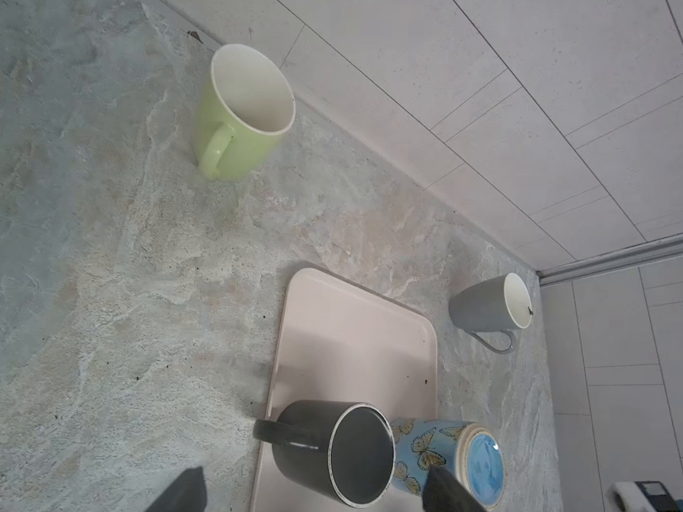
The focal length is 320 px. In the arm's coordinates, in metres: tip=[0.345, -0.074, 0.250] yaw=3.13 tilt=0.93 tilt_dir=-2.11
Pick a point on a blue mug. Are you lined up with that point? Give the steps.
Blue mug: at (457, 445)
Going straight down, the gripper lands at: (155, 433)
Error right in the image: about 0.272 m
Error up in the image: about -0.018 m
Image right, in the arm's axes = (cos(yaw), sin(yaw)) = (cos(3.13), sin(3.13)) = (-1.000, 0.012)
Image up, in the arm's axes = (-sin(yaw), cos(yaw)) = (-0.012, -1.000)
Move = error right * image right + error up * image up = 0.272 * (-1.000, 0.012) + (-0.018) * (-0.012, -1.000) = (-0.272, 0.021) m
New position = tip + move = (0.345, -0.074) + (-0.272, 0.021) = (0.073, -0.053) m
Length of the move = sqrt((-0.272)^2 + 0.021^2) = 0.273 m
Lined up (within 0.02 m)? 0.273 >= 0.02, so no
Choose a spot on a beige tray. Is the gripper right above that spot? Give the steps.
Beige tray: at (357, 346)
Going straight down, the gripper lands at: (155, 433)
Error right in the image: about 0.233 m
Error up in the image: about 0.090 m
Image right, in the arm's axes = (cos(yaw), sin(yaw)) = (cos(3.13), sin(3.13)) = (-1.000, 0.012)
Image up, in the arm's axes = (-sin(yaw), cos(yaw)) = (-0.012, -1.000)
Move = error right * image right + error up * image up = 0.233 * (-1.000, 0.012) + 0.090 * (-0.012, -1.000) = (-0.234, -0.087) m
New position = tip + move = (0.345, -0.074) + (-0.234, -0.087) = (0.111, -0.161) m
Length of the move = sqrt((-0.234)^2 + (-0.087)^2) = 0.250 m
Lined up (within 0.02 m)? 0.250 >= 0.02, so no
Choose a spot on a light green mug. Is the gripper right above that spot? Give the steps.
Light green mug: at (248, 99)
Going straight down, the gripper lands at: (155, 433)
Error right in the image: about 0.035 m
Error up in the image: about 0.303 m
Image right, in the arm's axes = (cos(yaw), sin(yaw)) = (cos(3.13), sin(3.13)) = (-1.000, 0.012)
Image up, in the arm's axes = (-sin(yaw), cos(yaw)) = (-0.012, -1.000)
Move = error right * image right + error up * image up = 0.035 * (-1.000, 0.012) + 0.303 * (-0.012, -1.000) = (-0.039, -0.303) m
New position = tip + move = (0.345, -0.074) + (-0.039, -0.303) = (0.306, -0.377) m
Length of the move = sqrt((-0.039)^2 + (-0.303)^2) = 0.305 m
Lined up (within 0.02 m)? 0.305 >= 0.02, so no
